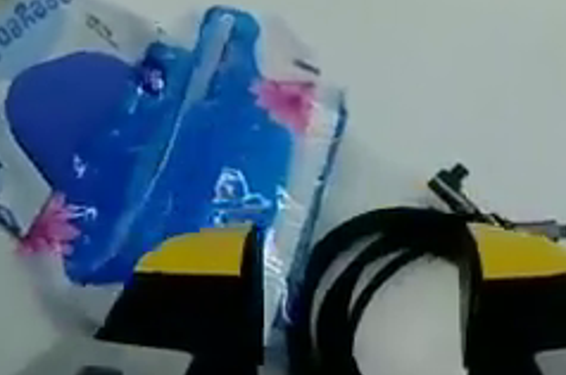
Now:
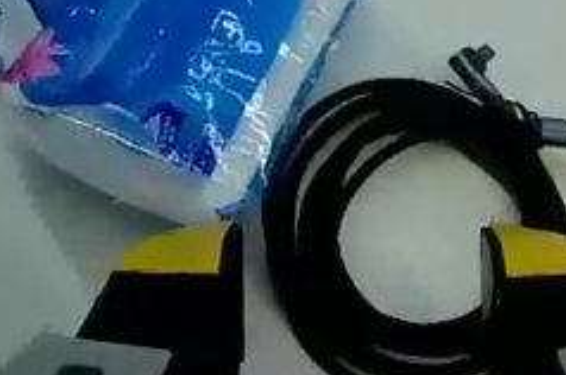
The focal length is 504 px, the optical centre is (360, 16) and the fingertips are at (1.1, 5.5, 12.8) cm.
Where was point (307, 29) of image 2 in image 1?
[300, 176]
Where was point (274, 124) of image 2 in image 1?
[286, 268]
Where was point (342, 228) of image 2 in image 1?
[350, 339]
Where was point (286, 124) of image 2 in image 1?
[296, 267]
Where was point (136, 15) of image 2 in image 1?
[153, 190]
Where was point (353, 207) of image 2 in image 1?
[362, 324]
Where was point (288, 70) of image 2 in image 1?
[290, 216]
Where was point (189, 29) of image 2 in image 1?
[196, 190]
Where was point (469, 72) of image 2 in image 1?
[448, 192]
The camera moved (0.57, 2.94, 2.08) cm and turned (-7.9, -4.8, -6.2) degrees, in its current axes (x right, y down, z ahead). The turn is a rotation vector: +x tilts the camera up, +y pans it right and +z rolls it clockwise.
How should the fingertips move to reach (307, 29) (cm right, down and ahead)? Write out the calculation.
Match in image 1: (300, 176)
Lens distortion: too large to triangulate
Depth ~ 17.9 cm
Right of the camera = (x - centre x) * depth / focal length = (307 - 360) * 17.9 / 504 = -1.9 cm
Down from the camera = (y - centre y) * depth / focal length = (29 - 16) * 17.9 / 504 = 0.5 cm
From the fingertips = (right, down, depth) - fingertips = (-1.9, 0.5, 17.9) - (1.1, 5.5, 12.8) = (-3.0, -5.0, 5.1) cm
If I closed now, would that point be between the fingertips? no
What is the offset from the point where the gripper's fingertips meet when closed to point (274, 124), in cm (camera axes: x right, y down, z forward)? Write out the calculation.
Match in image 1: (286, 268)
Lens distortion: too large to triangulate
Depth ~ 15.3 cm
Right of the camera ~ -2.7 cm
Down from the camera ~ 3.4 cm
From the fingertips = (right, down, depth) - fingertips = (-2.7, 3.4, 15.3) - (1.1, 5.5, 12.8) = (-3.8, -2.1, 2.5) cm
If I closed now, would that point be between the fingertips? no
